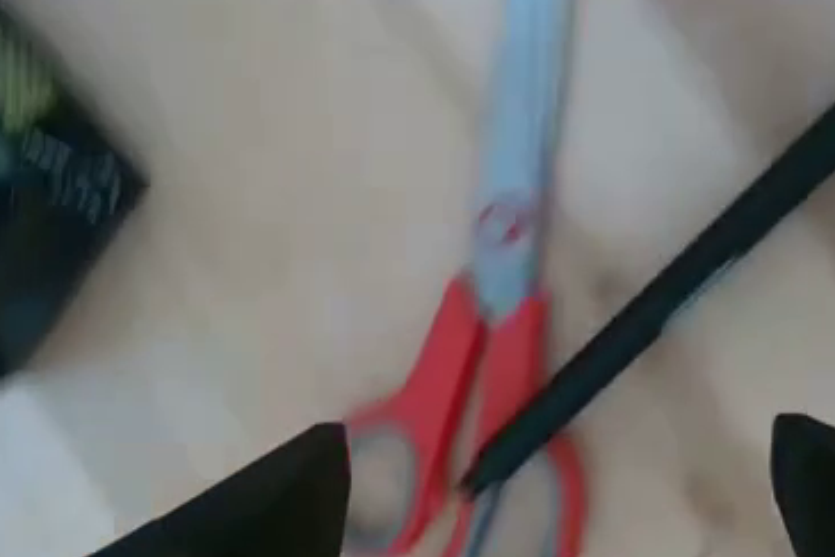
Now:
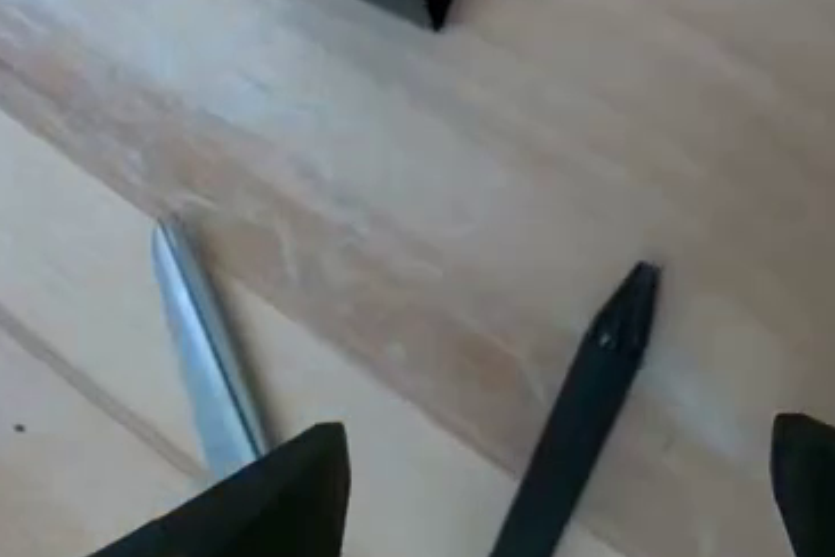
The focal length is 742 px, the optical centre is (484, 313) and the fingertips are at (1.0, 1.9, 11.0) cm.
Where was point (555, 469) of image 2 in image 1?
[792, 170]
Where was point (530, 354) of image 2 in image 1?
[825, 62]
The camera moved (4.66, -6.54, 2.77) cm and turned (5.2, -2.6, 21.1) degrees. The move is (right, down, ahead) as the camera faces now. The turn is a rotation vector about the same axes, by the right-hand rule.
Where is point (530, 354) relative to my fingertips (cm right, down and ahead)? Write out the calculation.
Same point in image 1: (825, 62)
Lens distortion: small
With the camera's turn undone = (825, 62) rotated by (-5.2, 2.6, -21.1) degrees = (753, 21)
Disparity in y = 21 - 354 = -333 px
Pixels from centre = 21 - 313 = -292 px
Depth = (focal length * move down - pixels from centre * move ahead) / disparity = (742 * (-6.54) - (-292) * 2.77) / (-333) = (-4852.68 - (-808.84)) / (-333) = -4043.84 / (-333) = 12.1 cm
Right of the camera = (x - centre x) * depth / focal length = (530 - 484) * 12.1 / 742 = 0.8 cm
Down from the camera = (y - centre y) * depth / focal length = (354 - 313) * 12.1 / 742 = 0.7 cm
From the fingertips = (right, down, depth) - fingertips = (0.8, 0.7, 12.1) - (1.0, 1.9, 11.0) = (-0.2, -1.2, 1.1) cm
Between the fingers? maybe
